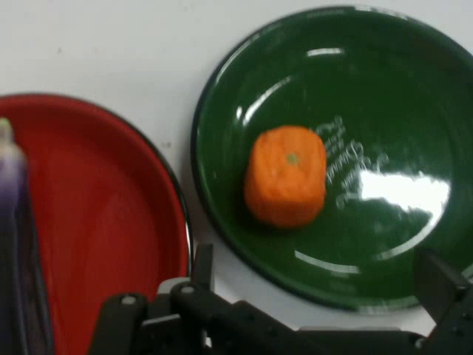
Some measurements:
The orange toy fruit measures 52 millimeters across.
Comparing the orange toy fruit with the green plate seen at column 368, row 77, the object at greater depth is the green plate.
